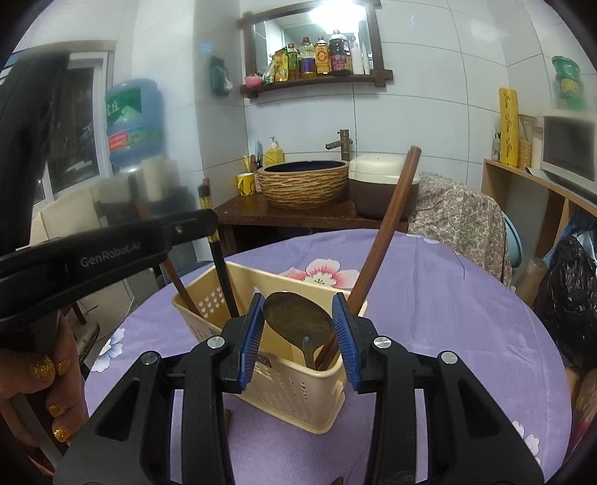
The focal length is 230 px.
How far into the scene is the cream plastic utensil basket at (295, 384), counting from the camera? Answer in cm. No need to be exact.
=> around 13 cm
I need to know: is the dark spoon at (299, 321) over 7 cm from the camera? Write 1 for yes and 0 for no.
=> 1
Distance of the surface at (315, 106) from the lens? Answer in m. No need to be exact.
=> around 1.01 m
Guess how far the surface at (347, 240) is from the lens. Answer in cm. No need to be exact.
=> around 52 cm
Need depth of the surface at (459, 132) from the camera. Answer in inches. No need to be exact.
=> around 33 in
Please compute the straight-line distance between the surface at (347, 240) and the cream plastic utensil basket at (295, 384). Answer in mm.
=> around 424 mm
